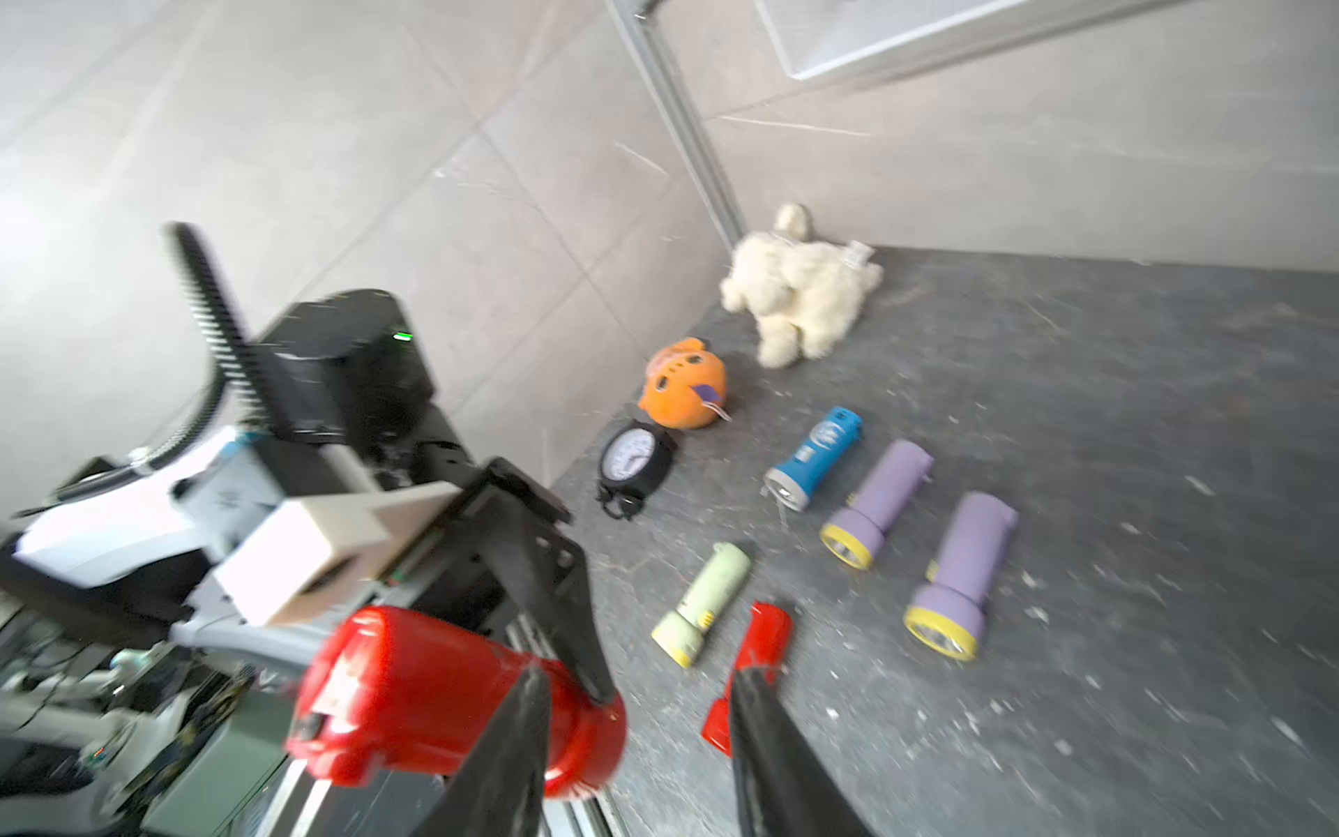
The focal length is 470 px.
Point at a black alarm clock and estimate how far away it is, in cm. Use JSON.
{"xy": [639, 451], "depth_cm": 66.9}
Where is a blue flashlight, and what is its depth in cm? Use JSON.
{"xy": [792, 480], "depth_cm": 48.3}
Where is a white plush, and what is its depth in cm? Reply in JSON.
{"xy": [802, 286], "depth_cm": 58.6}
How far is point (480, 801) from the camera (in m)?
0.063
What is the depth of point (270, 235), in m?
0.583
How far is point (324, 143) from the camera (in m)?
0.582
